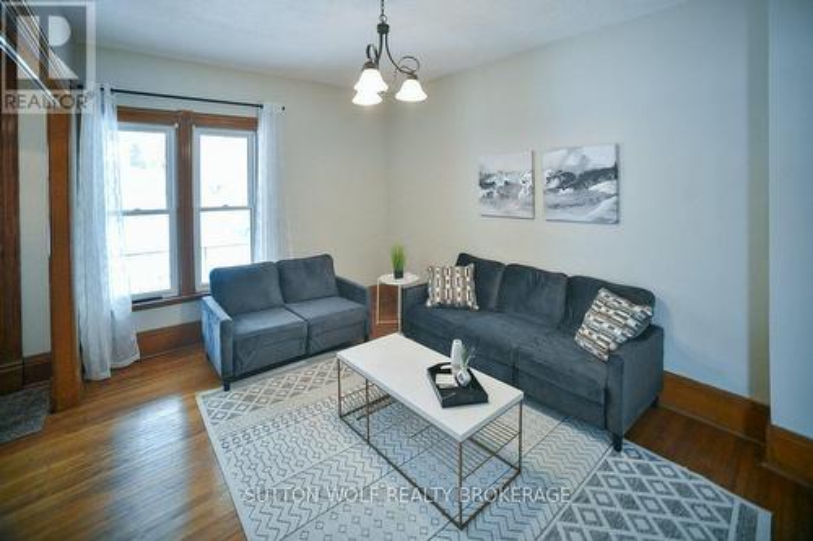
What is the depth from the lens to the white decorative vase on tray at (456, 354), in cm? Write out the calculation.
Opposite edges: (458, 338), (455, 369)
Actual size across the line of sight ≈ 17.8 cm
Size in the image = sqrt((458 - 455)^2 + (369 - 338)^2) = 31 px
Focal length ≈ 400 px
Distance = focal length * actual size / size in the image = 400 * 17.8 / 31 = 229.7 cm
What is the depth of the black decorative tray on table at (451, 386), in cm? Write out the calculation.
Opposite edges: (427, 368), (487, 402)
Actual size across the line of sight ≈ 36.5 cm
Size in the image = sqrt((487 - 427)^2 + (402 - 368)^2) = 69 px
Distance = focal length * actual size / size in the image = 400 * 36.5 / 69 = 211.6 cm
